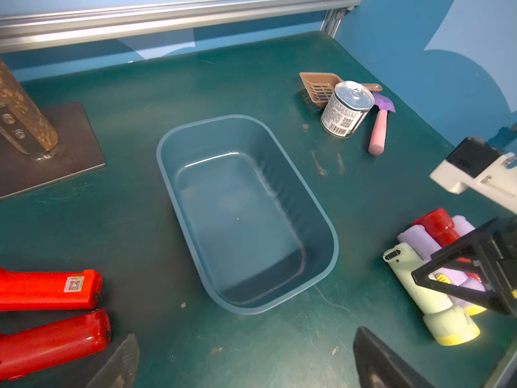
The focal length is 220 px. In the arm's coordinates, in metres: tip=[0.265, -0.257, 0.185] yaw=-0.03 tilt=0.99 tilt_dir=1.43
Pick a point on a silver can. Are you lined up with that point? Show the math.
Silver can: at (345, 111)
Spot straight below the gripper: (219, 332)
Offset right in the picture ≈ 0.205 m
Offset up in the picture ≈ 0.321 m
Picture right, in the arm's axes = (cos(yaw), sin(yaw)) = (cos(-0.03), sin(-0.03)) = (1.000, -0.030)
Picture up, in the arm's axes = (-sin(yaw), cos(yaw)) = (0.030, 1.000)
Move = offset right · picture right + offset up · picture up = 0.205 · (1.000, -0.030) + 0.321 · (0.030, 1.000) = (0.215, 0.315) m
Goal = tip + move = (0.265, -0.257) + (0.215, 0.315) = (0.480, 0.058) m
Distance to move = √(0.215² + 0.315²) = 0.381 m
Lined up (within 0.02 m)? 0.381 ≥ 0.02, so no
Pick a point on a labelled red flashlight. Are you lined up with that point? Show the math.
Labelled red flashlight: at (22, 290)
Spot straight below the gripper: (219, 332)
Offset right in the picture ≈ -0.191 m
Offset up in the picture ≈ 0.034 m
Picture right, in the arm's axes = (cos(yaw), sin(yaw)) = (cos(-0.03), sin(-0.03)) = (1.000, -0.030)
Picture up, in the arm's axes = (-sin(yaw), cos(yaw)) = (0.030, 1.000)
Move = offset right · picture right + offset up · picture up = -0.191 · (1.000, -0.030) + 0.034 · (0.030, 1.000) = (-0.190, 0.040) m
Goal = tip + move = (0.265, -0.257) + (-0.190, 0.040) = (0.075, -0.217) m
Distance to move = √((-0.190)² + 0.040²) = 0.194 m
Lined up (within 0.02 m)? 0.194 ≥ 0.02, so no
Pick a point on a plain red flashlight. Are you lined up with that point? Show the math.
Plain red flashlight: at (38, 339)
Spot straight below the gripper: (219, 332)
Offset right in the picture ≈ -0.163 m
Offset up in the picture ≈ -0.004 m
Picture right, in the arm's axes = (cos(yaw), sin(yaw)) = (cos(-0.03), sin(-0.03)) = (1.000, -0.030)
Picture up, in the arm's axes = (-sin(yaw), cos(yaw)) = (0.030, 1.000)
Move = offset right · picture right + offset up · picture up = -0.163 · (1.000, -0.030) + (-0.004) · (0.030, 1.000) = (-0.163, 0.001) m
Goal = tip + move = (0.265, -0.257) + (-0.163, 0.001) = (0.102, -0.256) m
Distance to move = √((-0.163)² + 0.001²) = 0.163 m
Lined up (within 0.02 m)? 0.163 ≥ 0.02, so no
